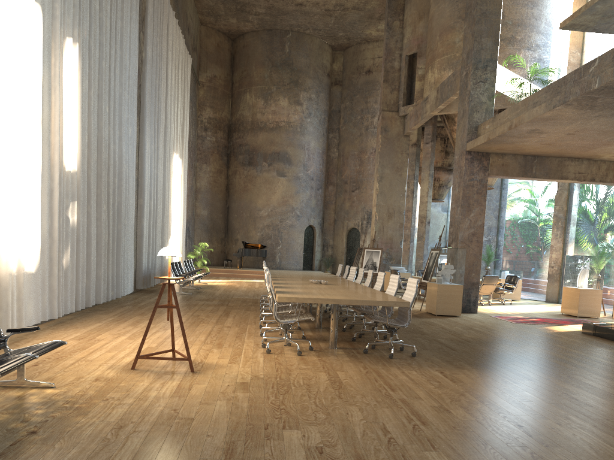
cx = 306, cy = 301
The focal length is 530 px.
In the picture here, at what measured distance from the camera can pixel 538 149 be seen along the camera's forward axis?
11870mm

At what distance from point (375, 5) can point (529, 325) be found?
1679 cm

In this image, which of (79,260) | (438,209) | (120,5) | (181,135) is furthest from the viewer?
(438,209)

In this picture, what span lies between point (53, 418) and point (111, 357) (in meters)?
2.14

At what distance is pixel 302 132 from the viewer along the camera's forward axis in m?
25.4

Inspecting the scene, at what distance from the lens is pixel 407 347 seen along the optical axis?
7.62 metres

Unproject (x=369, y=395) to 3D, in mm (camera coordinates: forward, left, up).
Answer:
(4897, -577, -878)

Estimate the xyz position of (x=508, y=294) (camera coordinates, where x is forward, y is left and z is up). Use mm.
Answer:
(16079, -6157, 207)

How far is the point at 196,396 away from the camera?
15.0ft

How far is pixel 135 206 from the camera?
44.7 ft

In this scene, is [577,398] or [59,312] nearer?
[577,398]

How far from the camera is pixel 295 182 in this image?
25531 millimetres

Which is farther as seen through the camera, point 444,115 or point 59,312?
point 444,115

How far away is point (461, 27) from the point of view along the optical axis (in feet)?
50.8

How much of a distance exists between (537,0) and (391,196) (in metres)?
7.28

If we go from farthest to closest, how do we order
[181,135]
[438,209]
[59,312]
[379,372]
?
[438,209] → [181,135] → [59,312] → [379,372]

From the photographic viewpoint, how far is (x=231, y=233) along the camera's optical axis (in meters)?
26.5

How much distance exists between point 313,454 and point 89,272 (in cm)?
748

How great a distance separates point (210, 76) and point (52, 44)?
1879 cm

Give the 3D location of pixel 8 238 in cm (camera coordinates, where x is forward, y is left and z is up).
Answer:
(642, 363, 76)

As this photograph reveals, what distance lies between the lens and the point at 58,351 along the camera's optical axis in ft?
20.1

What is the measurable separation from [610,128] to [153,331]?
29.2ft

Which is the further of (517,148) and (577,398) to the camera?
(517,148)
